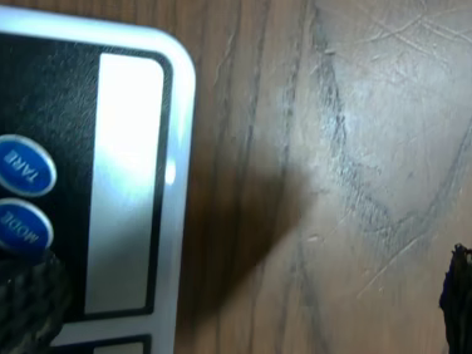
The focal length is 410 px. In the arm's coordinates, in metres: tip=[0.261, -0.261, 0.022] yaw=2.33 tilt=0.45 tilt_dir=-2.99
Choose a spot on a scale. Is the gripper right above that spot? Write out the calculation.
Scale: pixel (11, 97)
Where the gripper would land: (228, 231)
Error right in the image ≈ -0.052 m
Error up in the image ≈ 0.041 m
Image right, in the arm's axes = (cos(yaw), sin(yaw)) = (cos(2.33), sin(2.33)) = (-0.688, 0.725)
Image up, in the arm's axes = (-sin(yaw), cos(yaw)) = (-0.725, -0.688)
Move = error right × image right + error up × image up = -0.052 × (-0.688, 0.725) + 0.041 × (-0.725, -0.688) = (0.006, -0.066) m
New position = tip + move = (0.261, -0.261) + (0.006, -0.066) = (0.267, -0.327) m
Length of the move = √(0.006² + (-0.066)²) = 0.066 m
Lined up (within 0.02 m)? 0.066 ≥ 0.02, so no
